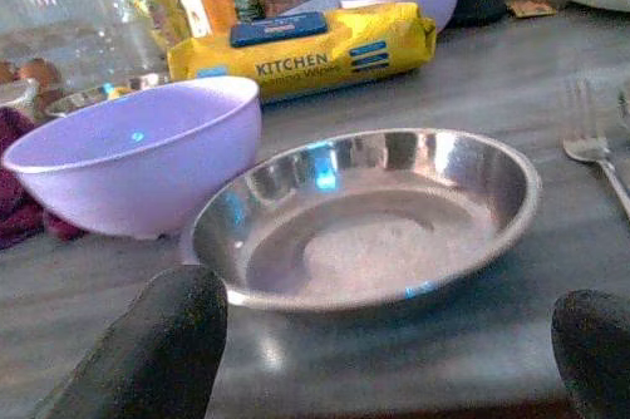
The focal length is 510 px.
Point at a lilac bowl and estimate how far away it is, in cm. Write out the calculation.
Location: (124, 167)
Opposite edges: (31, 193), (258, 136)
Apparent span = √((258 − 31)² + (193 − 136)²) = 234 px
Physical span ≈ 11.2 cm
Distance from the camera = focal length × physical span / apparent span = 510 × 11.2 / 234 = 24.4 cm
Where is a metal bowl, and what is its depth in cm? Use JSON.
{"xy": [357, 221], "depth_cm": 23.9}
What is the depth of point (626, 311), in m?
0.08
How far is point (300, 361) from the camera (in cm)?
18.2
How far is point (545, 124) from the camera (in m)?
0.30
